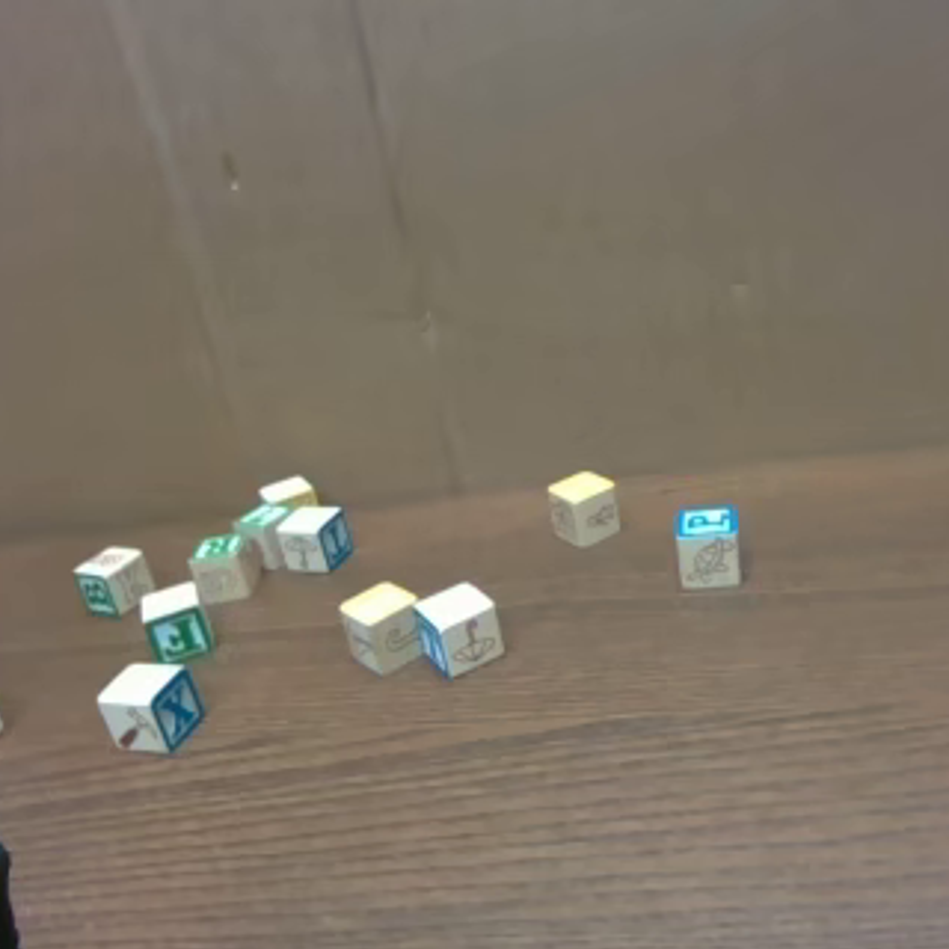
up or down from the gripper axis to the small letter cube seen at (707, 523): Down.
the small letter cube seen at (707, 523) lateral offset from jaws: 93 millimetres right.
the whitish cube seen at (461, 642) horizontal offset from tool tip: 28 millimetres left.
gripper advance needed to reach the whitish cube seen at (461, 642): 318 millimetres.
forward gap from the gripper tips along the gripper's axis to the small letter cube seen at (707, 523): 369 millimetres.
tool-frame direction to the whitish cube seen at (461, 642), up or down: Down.
